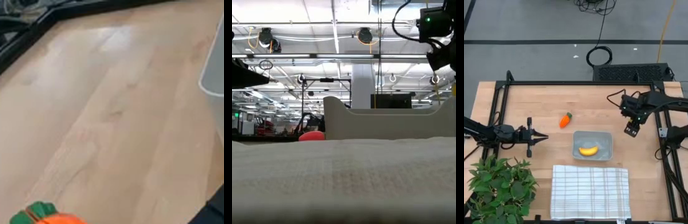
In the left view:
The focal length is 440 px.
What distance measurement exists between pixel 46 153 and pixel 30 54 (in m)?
0.284

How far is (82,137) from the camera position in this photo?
418 mm

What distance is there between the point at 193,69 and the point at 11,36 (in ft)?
1.136

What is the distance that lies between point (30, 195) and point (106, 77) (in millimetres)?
187

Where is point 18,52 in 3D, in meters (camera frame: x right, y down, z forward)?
(-0.125, -0.084, 0.670)

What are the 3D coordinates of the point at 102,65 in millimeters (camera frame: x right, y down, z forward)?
(-9, -57, 551)

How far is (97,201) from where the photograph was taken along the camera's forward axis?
0.333 meters

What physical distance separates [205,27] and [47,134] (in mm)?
244

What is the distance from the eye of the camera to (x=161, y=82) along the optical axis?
1.513 ft

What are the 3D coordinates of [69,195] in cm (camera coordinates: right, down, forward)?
(-3.0, 6.2, 35.2)

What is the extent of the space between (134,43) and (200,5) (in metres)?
0.130

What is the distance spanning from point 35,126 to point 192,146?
18.2cm

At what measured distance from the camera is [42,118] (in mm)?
478

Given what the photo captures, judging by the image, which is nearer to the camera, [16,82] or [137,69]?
[137,69]

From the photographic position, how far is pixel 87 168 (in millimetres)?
372

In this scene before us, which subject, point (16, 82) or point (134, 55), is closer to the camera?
point (134, 55)

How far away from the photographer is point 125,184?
0.337 m

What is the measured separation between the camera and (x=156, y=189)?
31.9cm

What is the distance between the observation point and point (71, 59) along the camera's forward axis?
0.597 metres

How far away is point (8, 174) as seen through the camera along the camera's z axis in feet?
1.337
